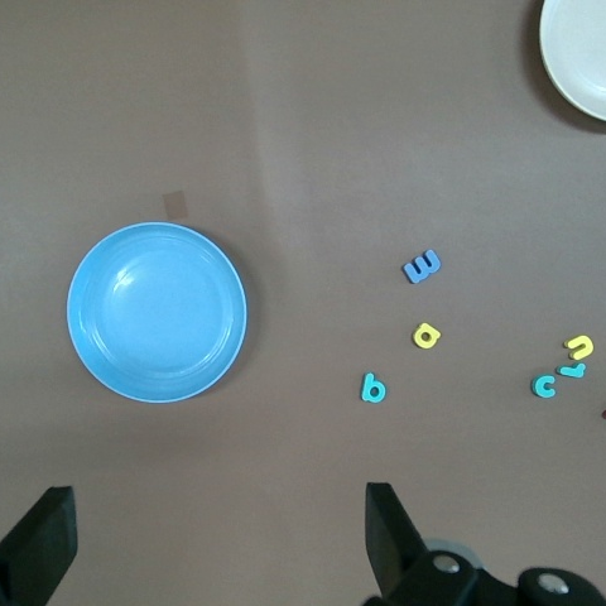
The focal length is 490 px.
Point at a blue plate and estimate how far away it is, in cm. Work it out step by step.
Pixel: (155, 297)
Endpoints: (156, 222), (156, 402)
Size in pixels = 402 - 222 = 180 px
Physical size ≈ 19.9 cm
Distance from the camera = focal length × physical size / size in pixels = 490 × 19.9 / 180 = 54.2 cm
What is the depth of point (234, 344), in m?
0.539
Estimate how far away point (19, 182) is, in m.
0.554
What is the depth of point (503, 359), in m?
0.543
